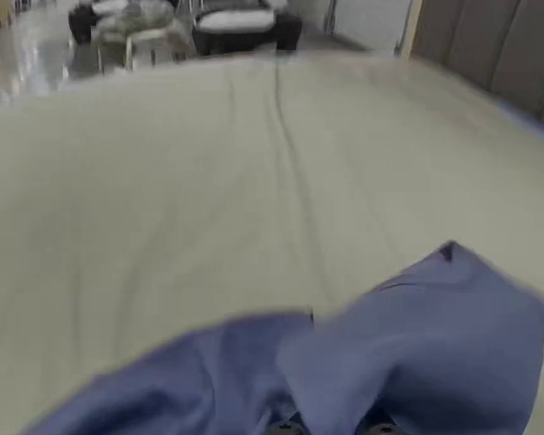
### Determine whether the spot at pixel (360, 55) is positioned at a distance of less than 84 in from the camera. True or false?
true

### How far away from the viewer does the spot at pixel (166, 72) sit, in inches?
Looks like 27.5 in.

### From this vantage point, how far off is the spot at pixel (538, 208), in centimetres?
Estimated at 37.7 cm.

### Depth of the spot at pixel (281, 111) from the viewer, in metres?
I'd estimate 0.540 m.

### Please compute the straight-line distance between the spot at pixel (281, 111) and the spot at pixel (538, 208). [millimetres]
Straight line: 394 mm.

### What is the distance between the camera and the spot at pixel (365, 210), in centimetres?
Its depth is about 35.2 cm.

